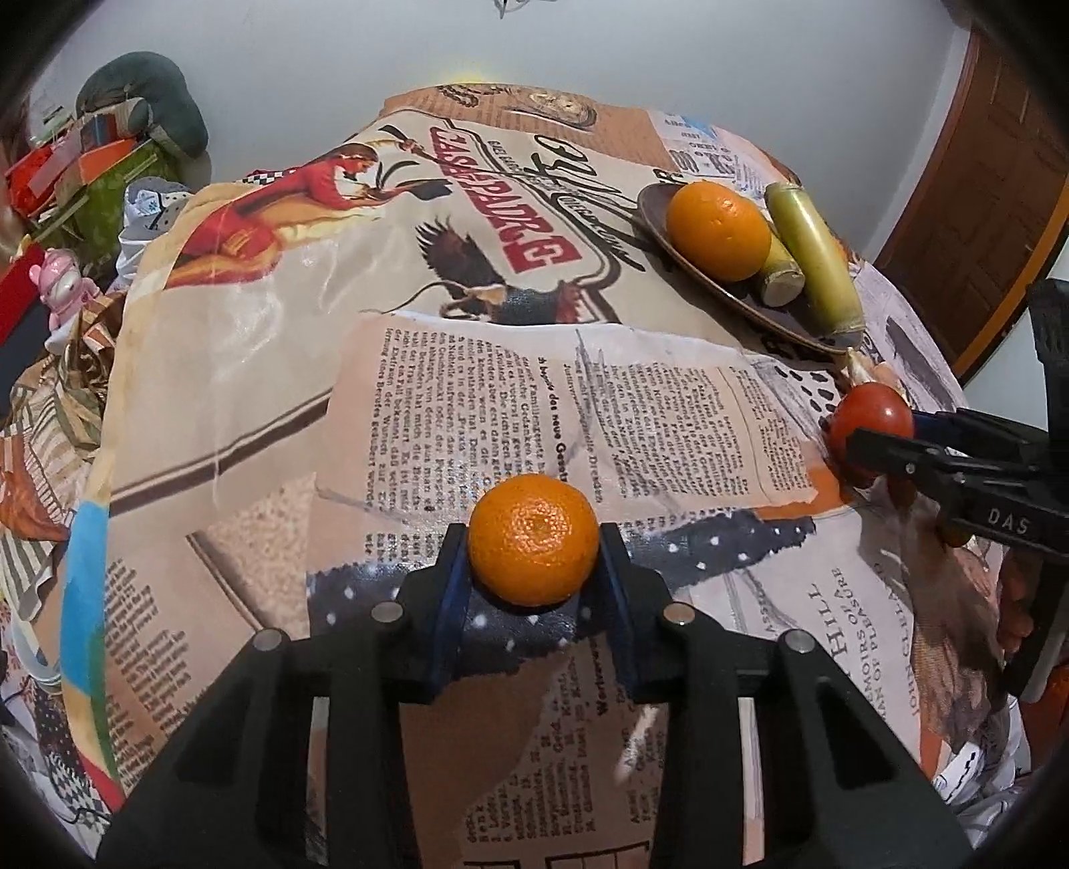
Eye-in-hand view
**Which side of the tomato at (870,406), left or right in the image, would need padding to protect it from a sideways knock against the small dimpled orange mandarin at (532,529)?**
Left.

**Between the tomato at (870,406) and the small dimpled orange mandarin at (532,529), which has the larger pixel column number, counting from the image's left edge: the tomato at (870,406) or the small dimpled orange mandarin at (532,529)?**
The tomato.

